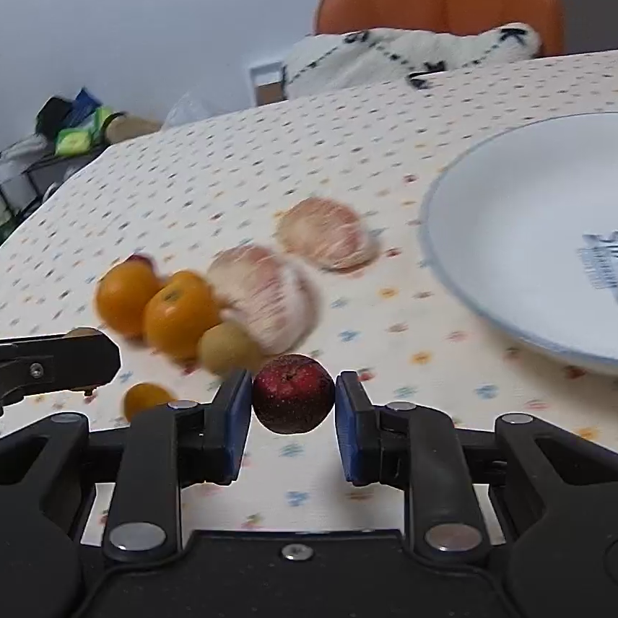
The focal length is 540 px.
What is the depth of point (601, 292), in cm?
21.5
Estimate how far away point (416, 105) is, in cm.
48.1
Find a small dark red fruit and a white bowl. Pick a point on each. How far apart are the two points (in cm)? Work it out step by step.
Small dark red fruit: pixel (292, 393), depth ≈ 12.8 cm
White bowl: pixel (526, 180), depth ≈ 28.3 cm
Gap across the image ≈ 15.0 cm
Depth gap = 28.3 - 12.8 = 15.5 cm
Straight-line distance = sqrt(gap across the image^2 + depth gap^2) = sqrt(15.0^2 + 15.5^2) = 21.6 cm
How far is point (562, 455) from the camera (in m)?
0.077
